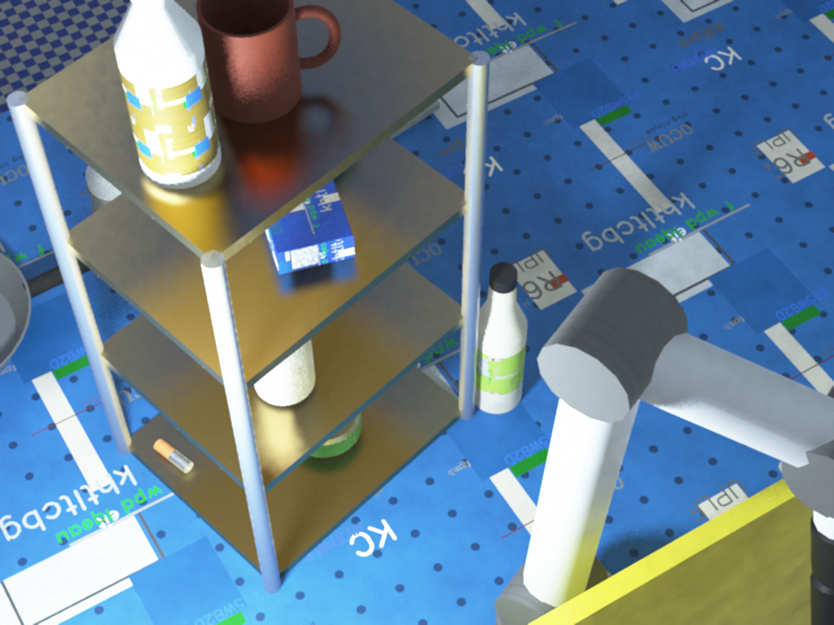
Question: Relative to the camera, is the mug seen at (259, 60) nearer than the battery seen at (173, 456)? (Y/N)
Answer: Y.

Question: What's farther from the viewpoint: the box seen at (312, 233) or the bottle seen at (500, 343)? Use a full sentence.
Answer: Between the box seen at (312, 233) and the bottle seen at (500, 343), the greater distance from the camera belongs to the bottle.

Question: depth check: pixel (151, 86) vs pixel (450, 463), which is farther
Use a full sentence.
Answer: Of pixel (151, 86) and pixel (450, 463), the one farther from the camera is pixel (450, 463).

